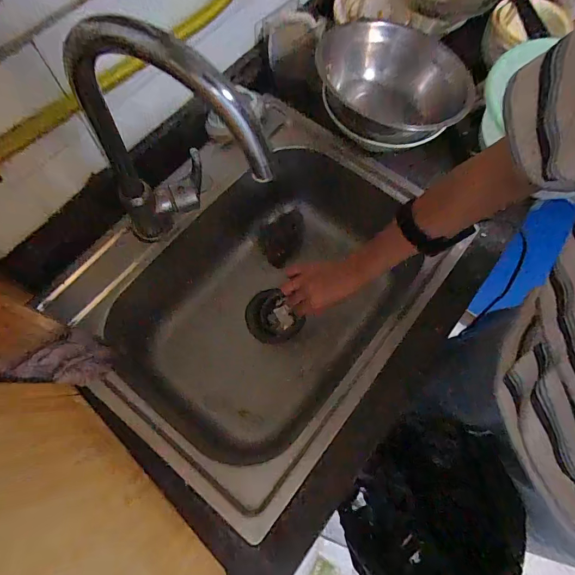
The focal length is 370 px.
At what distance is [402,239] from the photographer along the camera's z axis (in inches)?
18.47

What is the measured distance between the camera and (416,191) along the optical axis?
1.980 ft

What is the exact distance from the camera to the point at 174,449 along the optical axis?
45.9 cm

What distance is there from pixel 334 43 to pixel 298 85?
0.349ft

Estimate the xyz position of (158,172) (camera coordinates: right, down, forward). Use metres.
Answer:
(-0.204, -0.183, 0.588)

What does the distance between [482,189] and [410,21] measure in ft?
1.32

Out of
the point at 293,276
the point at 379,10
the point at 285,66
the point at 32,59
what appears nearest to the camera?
the point at 32,59

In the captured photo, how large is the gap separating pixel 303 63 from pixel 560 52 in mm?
446

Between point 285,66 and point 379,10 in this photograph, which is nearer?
point 285,66

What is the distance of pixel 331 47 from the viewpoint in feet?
1.81

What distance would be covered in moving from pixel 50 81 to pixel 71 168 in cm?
12.0

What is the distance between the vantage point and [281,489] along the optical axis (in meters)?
0.44

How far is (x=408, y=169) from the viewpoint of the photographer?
0.63m

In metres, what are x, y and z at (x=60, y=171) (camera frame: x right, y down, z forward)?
(-0.299, -0.152, 0.487)

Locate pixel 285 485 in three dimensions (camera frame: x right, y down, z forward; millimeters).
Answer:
(-3, 239, 443)

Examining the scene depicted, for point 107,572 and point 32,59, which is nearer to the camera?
point 107,572

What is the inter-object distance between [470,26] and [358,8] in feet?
0.64

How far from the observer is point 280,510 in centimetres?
42.8

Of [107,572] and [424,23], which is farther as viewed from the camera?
[424,23]

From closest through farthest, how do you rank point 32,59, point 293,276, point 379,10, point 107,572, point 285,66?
point 107,572 → point 32,59 → point 293,276 → point 285,66 → point 379,10

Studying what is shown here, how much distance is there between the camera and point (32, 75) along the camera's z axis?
39.3 cm

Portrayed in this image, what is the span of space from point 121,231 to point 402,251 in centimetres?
40.8

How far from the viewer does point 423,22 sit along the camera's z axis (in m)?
0.62
